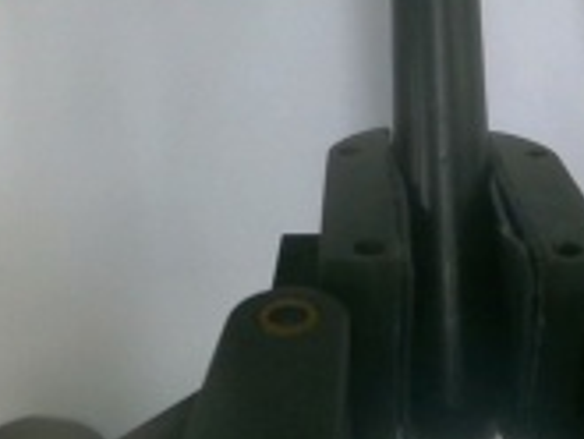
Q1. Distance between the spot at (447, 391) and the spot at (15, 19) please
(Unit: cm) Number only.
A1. 15.8

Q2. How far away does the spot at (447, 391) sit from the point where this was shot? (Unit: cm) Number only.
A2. 7.5

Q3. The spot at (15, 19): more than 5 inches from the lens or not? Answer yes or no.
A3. yes

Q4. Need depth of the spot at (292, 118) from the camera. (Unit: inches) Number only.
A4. 6.7

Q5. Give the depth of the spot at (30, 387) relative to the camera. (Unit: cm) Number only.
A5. 17.2

